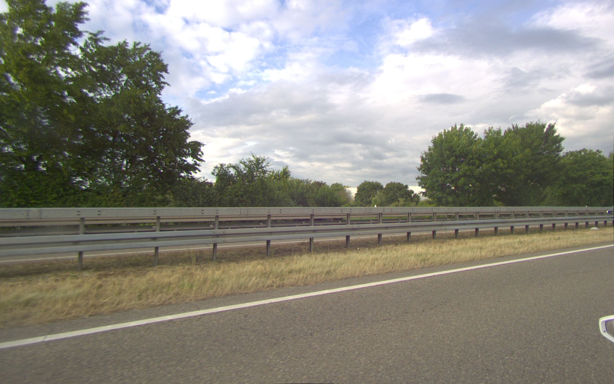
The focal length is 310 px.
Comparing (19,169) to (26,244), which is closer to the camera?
(26,244)

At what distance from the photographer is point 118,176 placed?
17004mm

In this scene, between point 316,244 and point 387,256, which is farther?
point 316,244

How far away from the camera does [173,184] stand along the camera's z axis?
65.2ft

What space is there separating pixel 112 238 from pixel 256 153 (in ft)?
50.4

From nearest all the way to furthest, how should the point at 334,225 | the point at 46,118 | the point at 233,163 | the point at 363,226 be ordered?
the point at 334,225, the point at 363,226, the point at 46,118, the point at 233,163

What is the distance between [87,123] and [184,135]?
15.5 feet

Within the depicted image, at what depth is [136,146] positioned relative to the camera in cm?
1618

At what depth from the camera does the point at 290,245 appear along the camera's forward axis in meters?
9.17

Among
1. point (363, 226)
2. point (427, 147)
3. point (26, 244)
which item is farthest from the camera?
point (427, 147)

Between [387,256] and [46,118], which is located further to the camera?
[46,118]

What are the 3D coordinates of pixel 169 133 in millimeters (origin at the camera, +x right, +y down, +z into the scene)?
(-7460, -3109, 16755)

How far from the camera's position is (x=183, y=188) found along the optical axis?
1883 centimetres

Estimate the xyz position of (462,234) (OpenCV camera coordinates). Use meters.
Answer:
(6.18, 1.55, 12.68)

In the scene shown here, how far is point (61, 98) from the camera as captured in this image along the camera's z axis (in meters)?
14.0

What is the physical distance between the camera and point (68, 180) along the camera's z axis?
16.0 m

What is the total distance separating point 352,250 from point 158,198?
13807mm

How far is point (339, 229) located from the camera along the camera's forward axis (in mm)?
9109

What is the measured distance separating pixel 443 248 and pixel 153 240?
7.06m

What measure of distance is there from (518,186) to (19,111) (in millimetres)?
44665

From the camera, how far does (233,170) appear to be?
21277 mm

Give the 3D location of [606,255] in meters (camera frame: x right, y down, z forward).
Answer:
(7.62, 1.49, 8.07)

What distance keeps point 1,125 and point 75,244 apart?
15.9 meters
